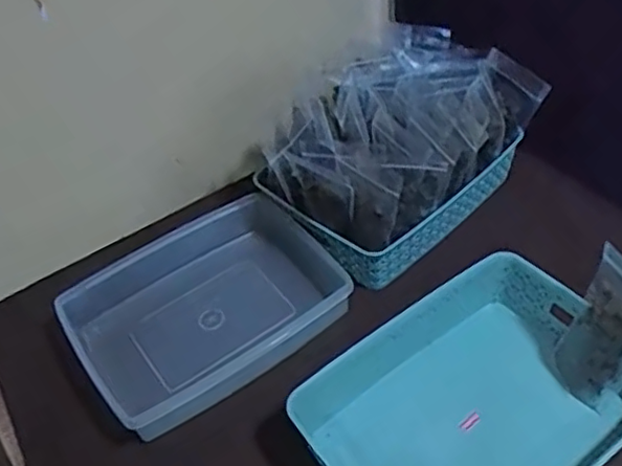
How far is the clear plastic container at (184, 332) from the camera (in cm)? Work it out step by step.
Opposite edges: (90, 379), (321, 245)
Physical size ≈ 32.1 cm
Apparent size = √((321 − 90)² + (379 − 245)²) = 267 px
Focal length ≈ 650 px
Depth = focal length × physical size ÷ apparent size = 650 × 32.1 ÷ 267 = 78.1 cm
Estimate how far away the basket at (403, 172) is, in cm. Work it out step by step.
Opposite edges: (498, 50), (315, 238)
Physical size ≈ 34.7 cm
Apparent size = √((498 − 315)² + (238 − 50)²) = 262 px
Depth = focal length × physical size ÷ apparent size = 650 × 34.7 ÷ 262 = 86.1 cm
